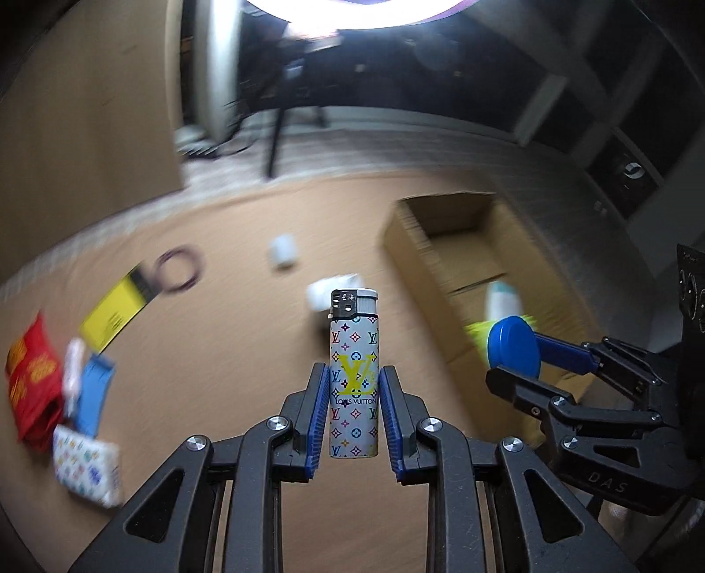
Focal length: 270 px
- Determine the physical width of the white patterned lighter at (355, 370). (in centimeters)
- 2.1 cm, roughly.
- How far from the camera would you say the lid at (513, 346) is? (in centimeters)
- I'd say 14.1 cm.
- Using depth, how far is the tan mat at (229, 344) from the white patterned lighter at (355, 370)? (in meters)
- 0.144 m or so.
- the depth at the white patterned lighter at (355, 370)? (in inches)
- The depth is 4.6 in.
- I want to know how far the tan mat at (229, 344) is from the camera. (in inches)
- 8.4 in or so.
